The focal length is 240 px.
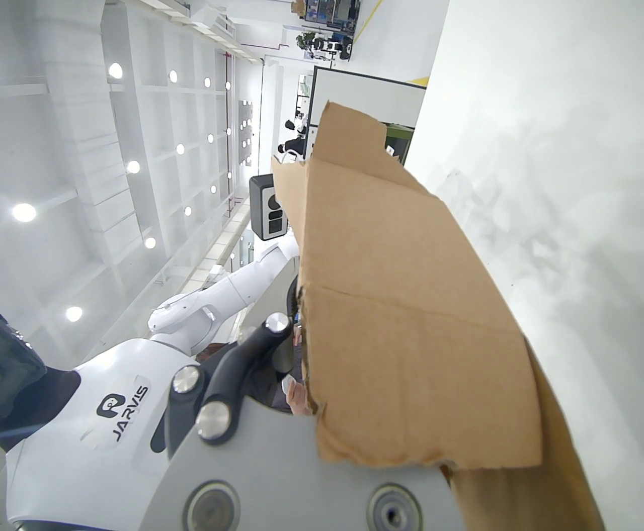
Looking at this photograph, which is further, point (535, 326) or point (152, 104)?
point (152, 104)

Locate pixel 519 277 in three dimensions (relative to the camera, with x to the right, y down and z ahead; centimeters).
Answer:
(22.2, 2.6, 24.2)

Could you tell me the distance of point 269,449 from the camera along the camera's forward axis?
0.169 feet

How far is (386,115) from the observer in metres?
1.428

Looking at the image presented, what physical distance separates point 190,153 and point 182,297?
6.615 metres

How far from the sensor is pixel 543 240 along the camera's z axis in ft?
0.717

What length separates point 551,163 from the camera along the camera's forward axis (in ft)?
0.699

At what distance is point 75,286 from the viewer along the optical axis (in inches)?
143.77

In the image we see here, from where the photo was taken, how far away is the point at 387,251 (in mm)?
86

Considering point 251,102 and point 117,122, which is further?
point 251,102

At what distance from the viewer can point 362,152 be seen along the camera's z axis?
0.369 feet

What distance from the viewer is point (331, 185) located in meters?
0.100

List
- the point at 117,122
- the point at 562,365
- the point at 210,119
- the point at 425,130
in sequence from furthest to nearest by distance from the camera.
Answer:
the point at 210,119 > the point at 117,122 > the point at 425,130 > the point at 562,365

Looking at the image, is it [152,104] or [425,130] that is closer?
[425,130]

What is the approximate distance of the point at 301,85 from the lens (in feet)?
19.712

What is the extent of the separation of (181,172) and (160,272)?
243.0 centimetres

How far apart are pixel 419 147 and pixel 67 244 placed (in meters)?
5.185

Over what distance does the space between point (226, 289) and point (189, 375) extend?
503mm

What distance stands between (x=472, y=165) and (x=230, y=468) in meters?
0.409

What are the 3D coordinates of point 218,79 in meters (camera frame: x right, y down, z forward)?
(-2.682, -4.918, 6.560)

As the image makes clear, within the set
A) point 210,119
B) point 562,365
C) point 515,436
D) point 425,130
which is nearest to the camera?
point 515,436

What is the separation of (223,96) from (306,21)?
10.917 feet

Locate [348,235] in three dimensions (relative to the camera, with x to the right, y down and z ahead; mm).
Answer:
(12, -6, 85)
